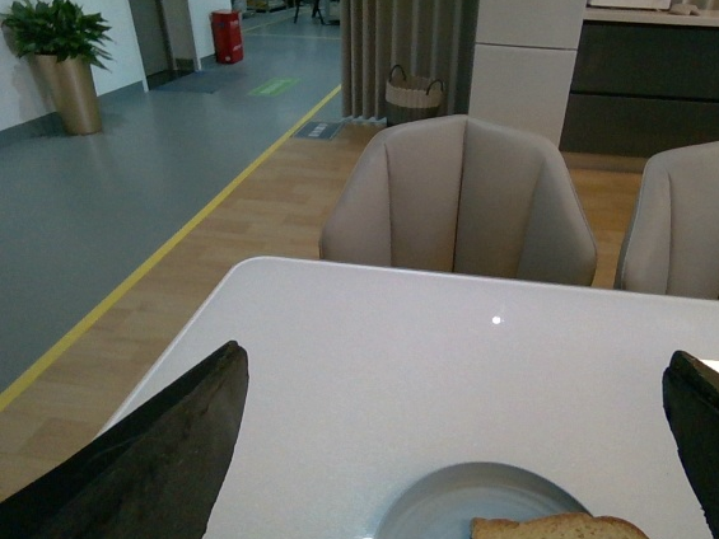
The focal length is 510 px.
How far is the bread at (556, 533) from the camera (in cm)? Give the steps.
Actual span ≈ 13.2 cm
Edge pixels: (471, 533), (643, 533)
Span in pixels = 643 − 471 = 172 px
Distance from the camera = focal length × actual span / span in pixels = 510 × 13.2 / 172 = 39.1 cm
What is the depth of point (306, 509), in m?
0.45
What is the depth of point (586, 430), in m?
0.54
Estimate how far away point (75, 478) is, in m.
0.06
